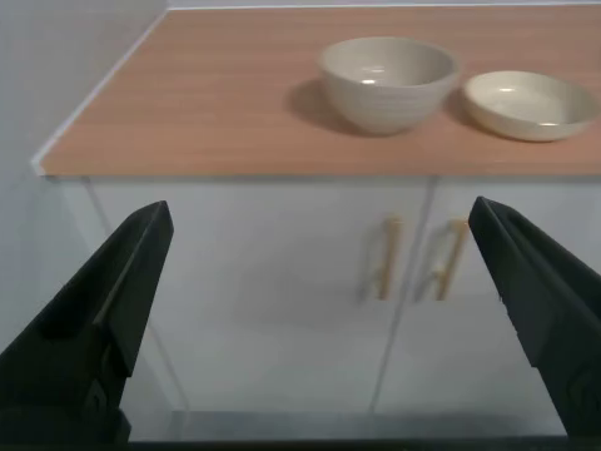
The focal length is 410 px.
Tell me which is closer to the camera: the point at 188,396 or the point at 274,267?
the point at 274,267

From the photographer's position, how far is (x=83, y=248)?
1.500 feet

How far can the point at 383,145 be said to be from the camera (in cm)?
41.3

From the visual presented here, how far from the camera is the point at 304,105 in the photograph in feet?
1.59

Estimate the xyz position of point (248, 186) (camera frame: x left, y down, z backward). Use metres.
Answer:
(0.053, -0.040, -0.415)

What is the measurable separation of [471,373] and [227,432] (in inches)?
20.54

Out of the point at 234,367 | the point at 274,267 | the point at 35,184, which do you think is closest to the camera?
the point at 35,184

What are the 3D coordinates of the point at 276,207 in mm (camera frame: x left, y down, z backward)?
(26, -19, -436)

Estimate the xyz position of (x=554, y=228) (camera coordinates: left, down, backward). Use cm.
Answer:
(-28.9, 0.4, -46.5)

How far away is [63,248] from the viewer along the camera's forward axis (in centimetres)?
41.8

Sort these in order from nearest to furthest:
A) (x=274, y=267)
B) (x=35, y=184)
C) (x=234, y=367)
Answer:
(x=35, y=184) < (x=274, y=267) < (x=234, y=367)

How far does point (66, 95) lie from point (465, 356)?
26.37 inches

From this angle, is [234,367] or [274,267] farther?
[234,367]

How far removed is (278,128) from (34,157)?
23.6cm

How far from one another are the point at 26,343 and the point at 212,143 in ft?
1.14

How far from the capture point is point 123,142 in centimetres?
39.8

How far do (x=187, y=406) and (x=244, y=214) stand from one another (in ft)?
1.86

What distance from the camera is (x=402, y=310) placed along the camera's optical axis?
0.58 meters

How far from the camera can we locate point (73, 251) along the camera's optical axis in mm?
436

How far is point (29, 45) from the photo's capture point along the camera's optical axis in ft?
1.17

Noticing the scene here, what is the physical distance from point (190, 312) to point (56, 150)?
0.28 metres

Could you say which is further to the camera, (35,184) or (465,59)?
(465,59)

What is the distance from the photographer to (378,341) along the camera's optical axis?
0.64 metres
